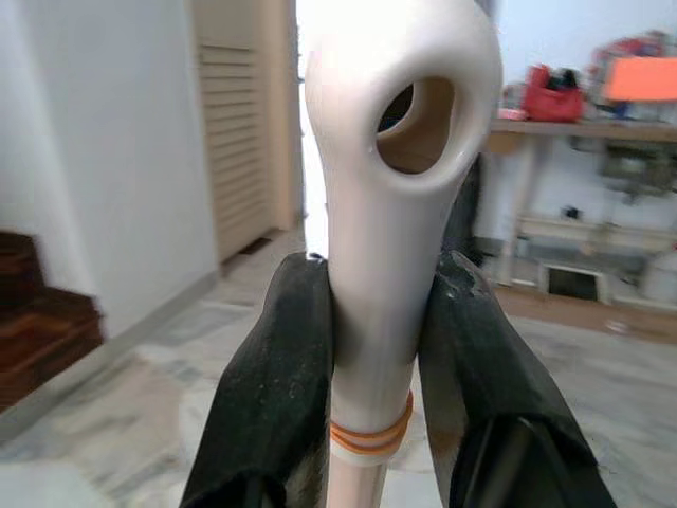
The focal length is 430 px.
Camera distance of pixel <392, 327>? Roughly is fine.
Approx. 8 centimeters
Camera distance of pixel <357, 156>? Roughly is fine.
Approx. 6 centimeters
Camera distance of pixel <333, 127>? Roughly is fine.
Approx. 6 centimeters
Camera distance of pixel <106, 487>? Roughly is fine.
Approx. 95 centimeters
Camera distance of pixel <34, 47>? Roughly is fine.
Approx. 94 centimeters
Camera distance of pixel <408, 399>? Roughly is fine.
Approx. 10 centimeters
